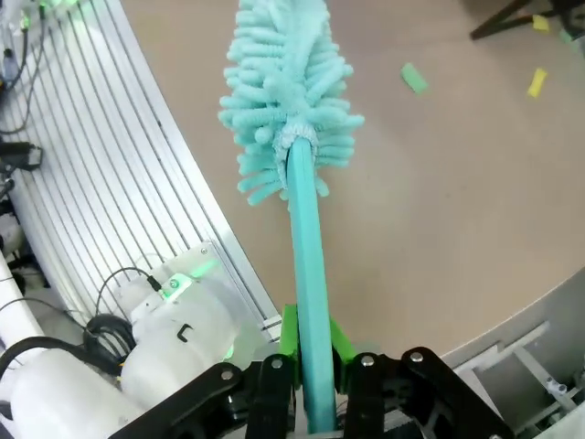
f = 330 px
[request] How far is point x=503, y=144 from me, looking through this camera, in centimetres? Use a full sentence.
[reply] The distance between the lens and point x=503, y=144 is 36.6 cm.
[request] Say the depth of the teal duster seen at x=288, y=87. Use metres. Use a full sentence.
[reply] The camera is separated from the teal duster seen at x=288, y=87 by 0.144 m.
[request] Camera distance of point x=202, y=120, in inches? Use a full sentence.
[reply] Point x=202, y=120 sits 15.1 in from the camera.
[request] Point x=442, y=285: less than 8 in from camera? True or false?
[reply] False
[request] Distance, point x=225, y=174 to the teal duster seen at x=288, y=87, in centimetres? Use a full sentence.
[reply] The vector from point x=225, y=174 to the teal duster seen at x=288, y=87 has a length of 26.5 cm.
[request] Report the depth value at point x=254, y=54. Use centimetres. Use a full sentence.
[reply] Seen from the camera, point x=254, y=54 lies at a depth of 15.9 cm.
